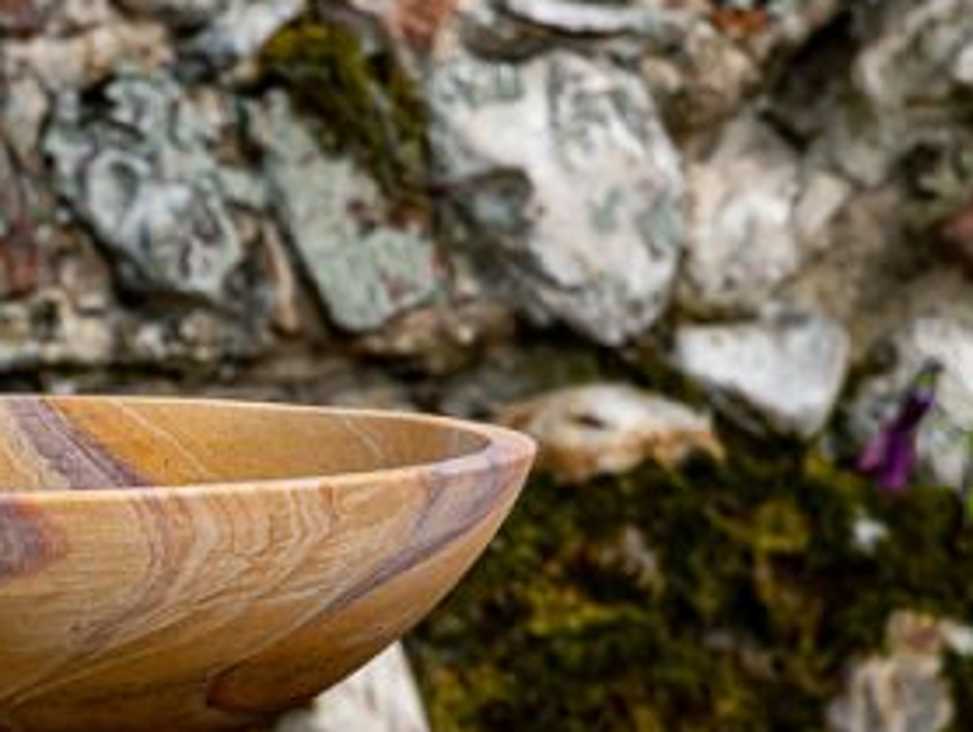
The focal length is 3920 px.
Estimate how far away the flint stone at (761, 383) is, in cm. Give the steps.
Endpoints: (670, 361), (851, 361)
Actual size ~ 15.4 cm
Size in pixels = 851 - 670 = 181 px
Distance from the camera = focal length * actual size / size in pixels = 3920 * 15.4 / 181 = 333.5 cm
